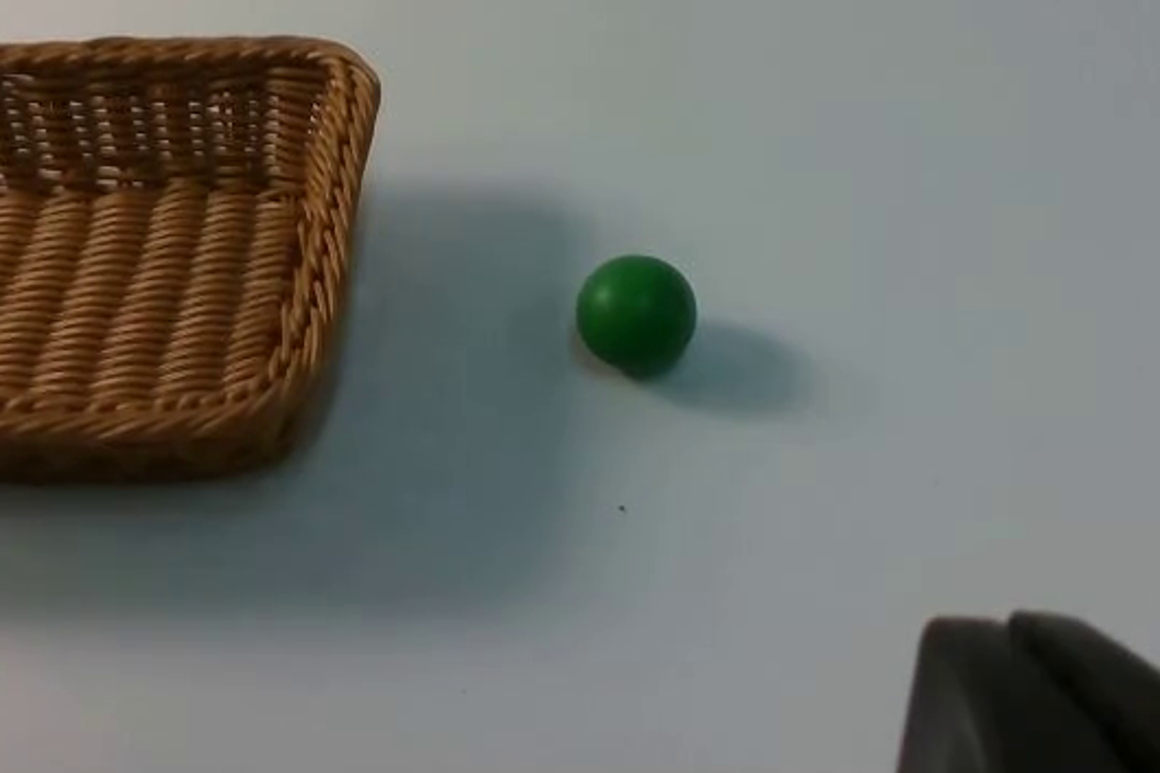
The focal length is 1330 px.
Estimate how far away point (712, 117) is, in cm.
60.1
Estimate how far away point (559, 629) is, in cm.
43.5
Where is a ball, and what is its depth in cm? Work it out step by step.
Pixel: (638, 314)
Opposite edges: (582, 284), (688, 342)
Span in the image = √((688 − 582)² + (342 − 284)²) = 121 px
True span ≈ 4.4 cm
Distance = focal length × true span ÷ span in the image = 1330 × 4.4 ÷ 121 = 48.4 cm
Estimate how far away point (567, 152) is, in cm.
59.1
